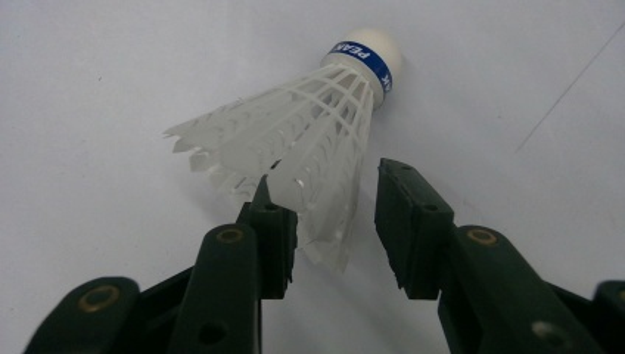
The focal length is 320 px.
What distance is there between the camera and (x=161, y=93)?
13.4 cm

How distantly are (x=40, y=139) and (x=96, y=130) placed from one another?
2.5cm

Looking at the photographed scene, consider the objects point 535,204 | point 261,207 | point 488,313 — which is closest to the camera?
point 488,313

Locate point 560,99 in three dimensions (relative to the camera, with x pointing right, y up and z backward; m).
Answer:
(0.096, 0.030, -0.122)

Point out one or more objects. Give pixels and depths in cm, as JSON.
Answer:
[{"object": "white plastic shuttlecock", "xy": [310, 126], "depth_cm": 8.3}]

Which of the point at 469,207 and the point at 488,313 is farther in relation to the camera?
the point at 469,207

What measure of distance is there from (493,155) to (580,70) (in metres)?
0.047

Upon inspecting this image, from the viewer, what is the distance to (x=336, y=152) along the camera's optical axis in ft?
0.277

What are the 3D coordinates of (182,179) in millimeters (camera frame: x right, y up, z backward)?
(-53, -1, -131)

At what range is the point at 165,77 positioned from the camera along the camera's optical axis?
0.442ft

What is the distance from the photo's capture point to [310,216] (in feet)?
0.276

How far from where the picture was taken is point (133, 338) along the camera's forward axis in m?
0.054

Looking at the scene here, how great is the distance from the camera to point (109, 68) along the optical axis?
0.137 meters

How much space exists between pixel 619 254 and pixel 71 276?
0.696ft

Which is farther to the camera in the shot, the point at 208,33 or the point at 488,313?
the point at 208,33

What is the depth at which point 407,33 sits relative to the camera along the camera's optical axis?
0.129m

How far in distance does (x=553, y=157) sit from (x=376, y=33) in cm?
8.2

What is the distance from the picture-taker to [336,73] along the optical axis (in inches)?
3.59
